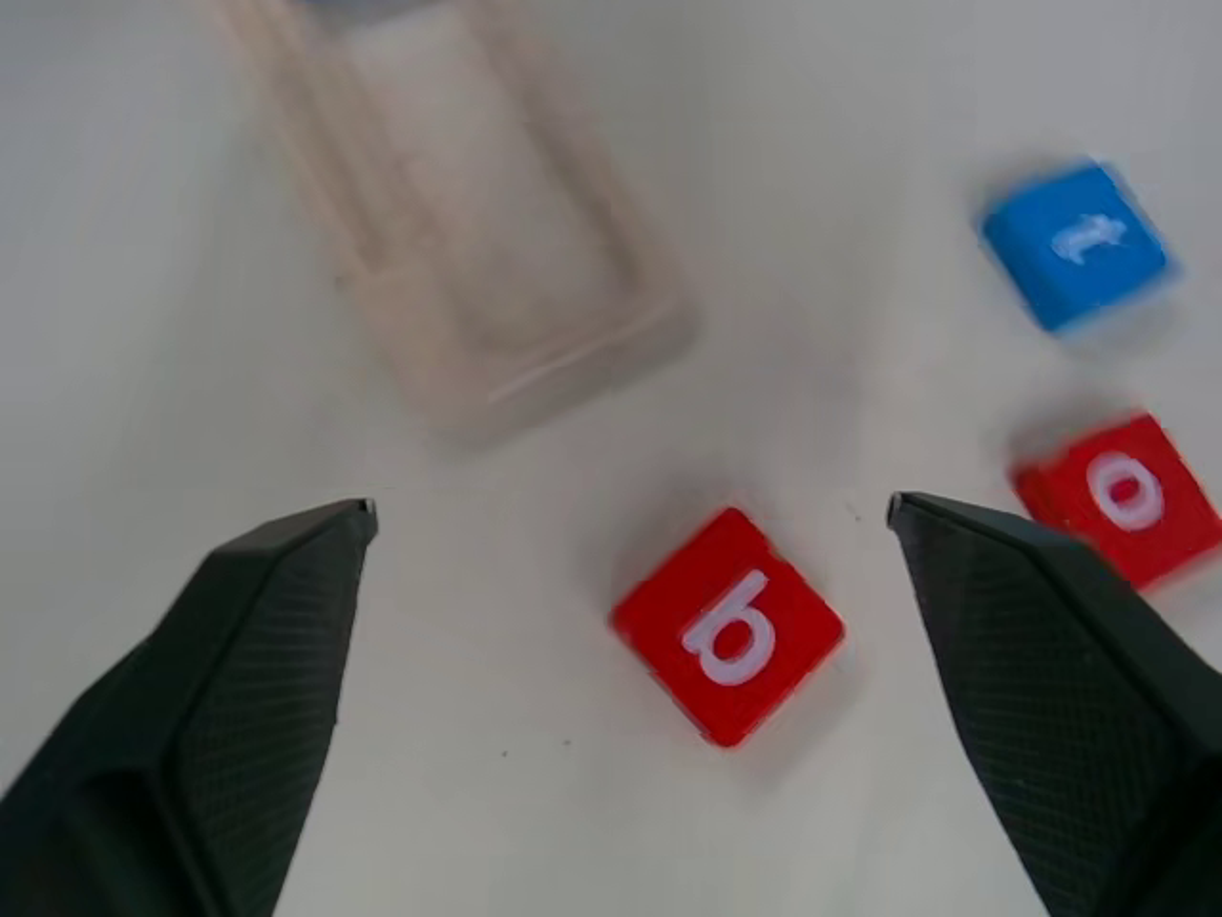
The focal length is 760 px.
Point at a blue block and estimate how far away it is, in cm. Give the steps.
Pixel: (1072, 237)
Opposite edges: (1037, 182), (1113, 304)
Size in the image = √((1113 − 1037)² + (304 − 182)²) = 144 px
Real size ≈ 3.1 cm
Distance = focal length × real size / size in the image = 760 × 3.1 / 144 = 16.4 cm
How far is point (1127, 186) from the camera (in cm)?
17.5
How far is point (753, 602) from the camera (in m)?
0.136
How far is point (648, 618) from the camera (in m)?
0.136
